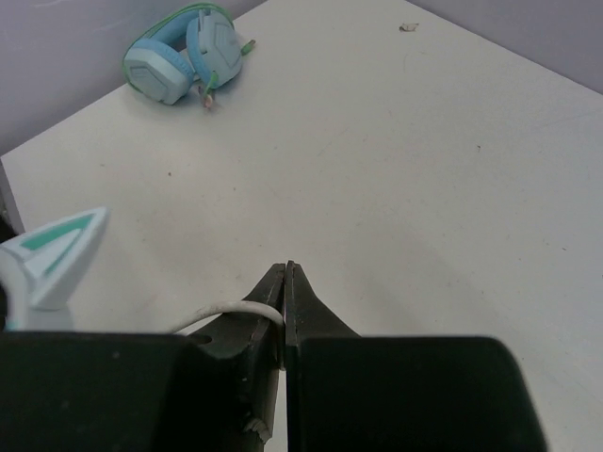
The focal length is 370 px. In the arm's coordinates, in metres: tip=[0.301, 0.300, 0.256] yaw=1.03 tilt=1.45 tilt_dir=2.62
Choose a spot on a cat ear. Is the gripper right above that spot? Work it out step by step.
Cat ear: at (53, 254)
Going straight down, the gripper lands at: (335, 380)
Offset right in the image ≈ -0.098 m
Offset up in the image ≈ 0.008 m
Image right, in the arm's axes = (cos(yaw), sin(yaw)) = (cos(1.03), sin(1.03)) = (0.515, 0.857)
Image up, in the arm's axes = (-sin(yaw), cos(yaw)) = (-0.857, 0.515)
Move = offset right * image right + offset up * image up = -0.098 * (0.515, 0.857) + 0.008 * (-0.857, 0.515) = (-0.057, -0.080) m
Target = tip + move = (0.301, 0.300) + (-0.057, -0.080) = (0.244, 0.220) m
Distance to move = sqrt((-0.057)^2 + (-0.080)^2) = 0.098 m
Lined up (within 0.02 m)? 0.098 >= 0.02, so no
